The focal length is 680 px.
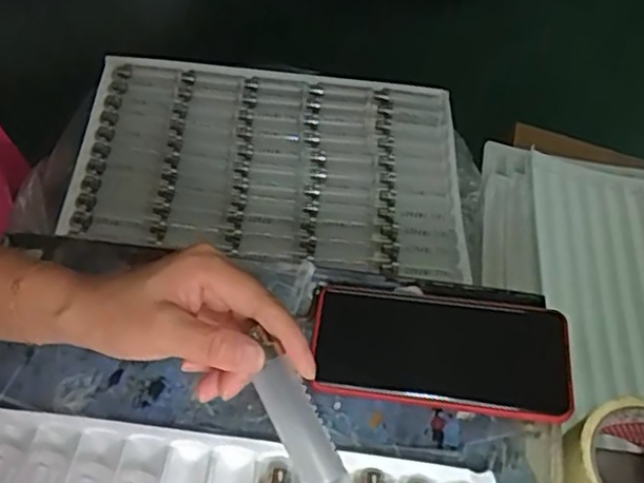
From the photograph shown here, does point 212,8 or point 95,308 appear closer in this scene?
point 95,308

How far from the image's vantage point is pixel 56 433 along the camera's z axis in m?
0.403

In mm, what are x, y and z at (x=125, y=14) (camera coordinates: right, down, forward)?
(-591, -685, 2019)

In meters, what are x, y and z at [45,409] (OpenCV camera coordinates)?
(-0.169, 0.103, 0.408)

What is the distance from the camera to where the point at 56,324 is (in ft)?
1.123

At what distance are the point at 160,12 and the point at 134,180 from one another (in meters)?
1.383

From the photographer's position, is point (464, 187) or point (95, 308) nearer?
point (95, 308)

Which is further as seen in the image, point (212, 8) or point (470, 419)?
point (212, 8)

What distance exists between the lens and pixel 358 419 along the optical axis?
42.6cm

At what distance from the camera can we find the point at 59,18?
2.051 meters

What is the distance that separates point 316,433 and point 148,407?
159 millimetres

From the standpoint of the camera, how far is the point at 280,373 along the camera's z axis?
317 mm

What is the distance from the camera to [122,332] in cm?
31.8

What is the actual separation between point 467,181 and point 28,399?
2.068ft

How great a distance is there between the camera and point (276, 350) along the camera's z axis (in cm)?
31.7

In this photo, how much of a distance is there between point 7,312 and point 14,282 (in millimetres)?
17

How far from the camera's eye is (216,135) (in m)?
0.865

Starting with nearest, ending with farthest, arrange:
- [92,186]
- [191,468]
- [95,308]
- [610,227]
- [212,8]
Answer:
[95,308], [191,468], [92,186], [610,227], [212,8]

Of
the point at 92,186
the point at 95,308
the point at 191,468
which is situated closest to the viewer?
the point at 95,308

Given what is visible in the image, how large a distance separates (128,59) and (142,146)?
0.140 m

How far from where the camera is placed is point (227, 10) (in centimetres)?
202.2

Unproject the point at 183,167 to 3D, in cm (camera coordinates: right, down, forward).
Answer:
(-16.9, -9.1, 82.5)

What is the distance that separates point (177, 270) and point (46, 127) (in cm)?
203.0
